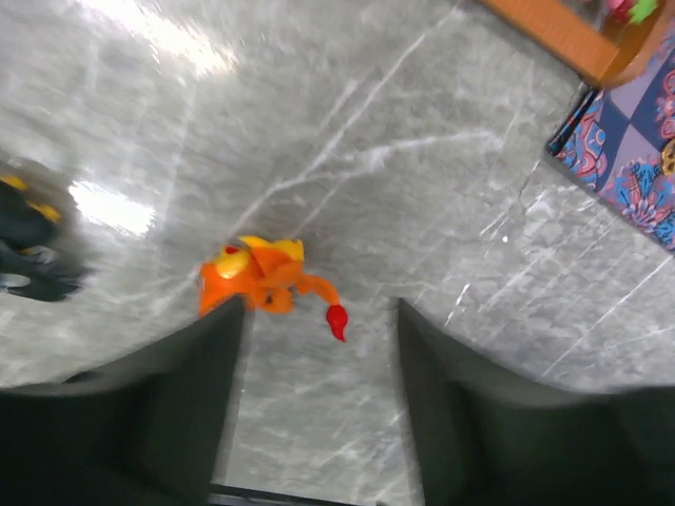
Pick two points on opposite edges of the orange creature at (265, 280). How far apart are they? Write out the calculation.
Real span ≈ 7.7 cm
Edge pixels: (202, 269), (338, 294)
Span in the image = √((338 - 202)² + (294 - 269)²) = 138 px
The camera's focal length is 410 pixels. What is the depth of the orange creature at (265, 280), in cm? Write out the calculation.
Depth = focal length · real span / span in the image = 410 · 7.7 / 138 = 22.9 cm
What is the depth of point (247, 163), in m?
0.237
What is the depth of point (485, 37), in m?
0.252
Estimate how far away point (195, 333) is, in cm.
10.3
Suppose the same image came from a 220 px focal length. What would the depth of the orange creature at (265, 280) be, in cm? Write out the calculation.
Depth = focal length · real span / span in the image = 220 · 7.7 / 138 = 12.3 cm
